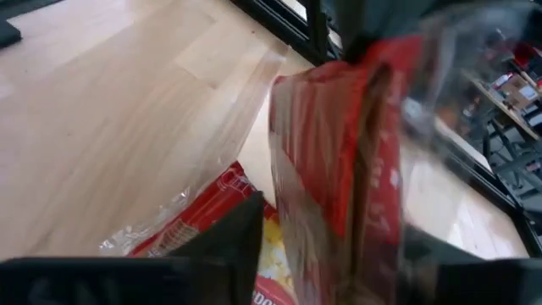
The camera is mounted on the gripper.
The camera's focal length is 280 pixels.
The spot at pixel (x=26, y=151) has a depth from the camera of 0.151 m.
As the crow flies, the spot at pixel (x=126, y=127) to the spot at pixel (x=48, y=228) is 0.079 m.
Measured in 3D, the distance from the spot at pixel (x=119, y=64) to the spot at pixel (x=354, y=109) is 0.216 m.
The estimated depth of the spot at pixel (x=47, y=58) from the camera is 0.189 m.
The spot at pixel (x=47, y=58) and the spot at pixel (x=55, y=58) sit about 0.004 m from each other.
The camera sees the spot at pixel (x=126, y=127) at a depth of 0.192 m.
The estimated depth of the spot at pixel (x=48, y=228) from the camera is 0.138 m.
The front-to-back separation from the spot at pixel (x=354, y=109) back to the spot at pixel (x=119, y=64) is 0.151 m.
